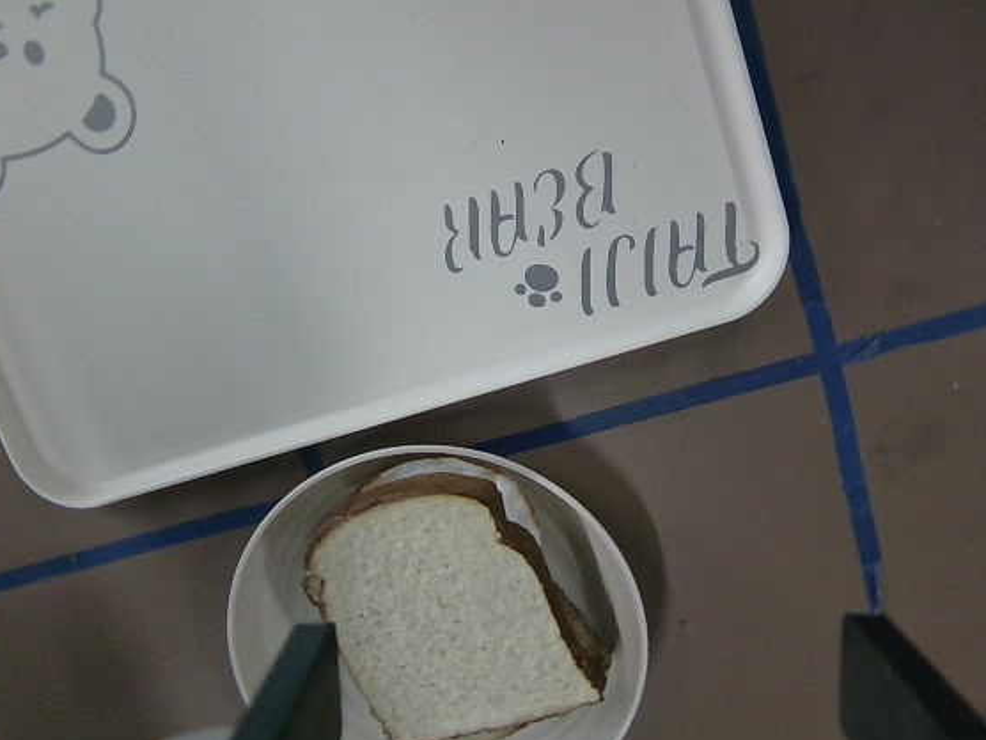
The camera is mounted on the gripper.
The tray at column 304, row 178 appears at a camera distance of 36.8 cm.
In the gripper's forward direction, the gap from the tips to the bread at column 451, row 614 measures 20.4 cm.
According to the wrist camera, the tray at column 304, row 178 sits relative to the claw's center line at 10.6 cm up.
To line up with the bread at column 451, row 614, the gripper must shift left.
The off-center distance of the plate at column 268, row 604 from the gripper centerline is 13.7 cm to the left.
